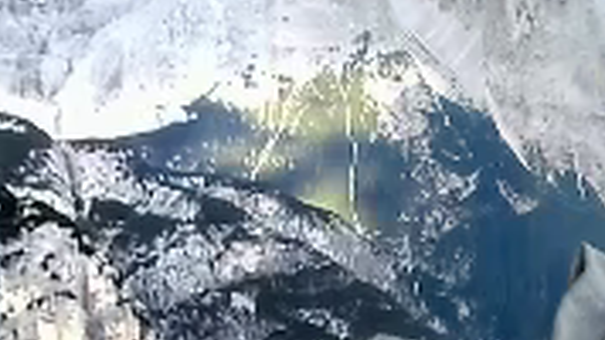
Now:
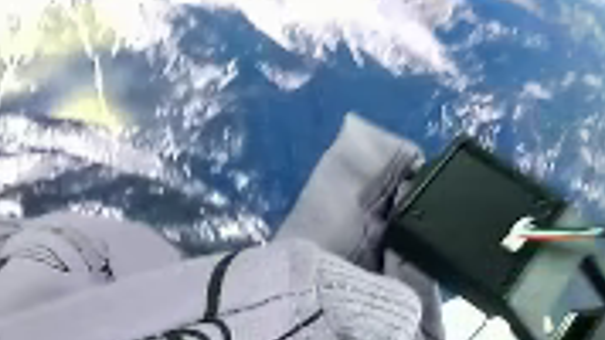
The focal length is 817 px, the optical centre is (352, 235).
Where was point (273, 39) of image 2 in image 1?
[515, 154]
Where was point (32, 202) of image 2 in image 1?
[267, 299]
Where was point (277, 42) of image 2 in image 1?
[517, 158]
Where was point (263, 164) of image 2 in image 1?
[485, 295]
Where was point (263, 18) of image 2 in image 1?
[509, 129]
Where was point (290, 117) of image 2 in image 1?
[516, 245]
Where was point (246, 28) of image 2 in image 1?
[492, 138]
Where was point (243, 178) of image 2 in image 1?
[464, 307]
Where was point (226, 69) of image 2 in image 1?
[468, 180]
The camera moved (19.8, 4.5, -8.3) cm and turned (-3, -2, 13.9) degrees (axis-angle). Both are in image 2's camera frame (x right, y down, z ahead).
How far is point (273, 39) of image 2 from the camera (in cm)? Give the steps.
Match in image 1: (515, 154)
Lens distortion: small
Corrected for the turn = (515, 154) rotated by (3, 2, -13.9) degrees = (516, 69)
Parallax in x = 516 - 273 = 243 px
Pixels from centre = 516 - 352 = 164 px
Depth = (focal length * move right - pixels from centre * move ahead) / parallax = (817 * 19.8 - 164 * (-8.3)) / 243 = (16176.6 - (-1361.2)) / 243 = 17537.8 / 243 = 72.2 cm
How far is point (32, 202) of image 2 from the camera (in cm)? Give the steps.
Match in image 1: (267, 299)
Lens distortion: small
Corrected for the turn = (267, 299) rotated by (3, 2, -13.9) degrees = (308, 271)
Parallax in x = 308 - 32 = 276 px
Pixels from centre = 308 - 352 = -44 px
Depth = (focal length * move right - pixels from centre * move ahead) / parallax = (817 * 19.8 - (-44) * (-8.3)) / 276 = (16176.6 - 365.2) / 276 = 15811.4 / 276 = 57.3 cm
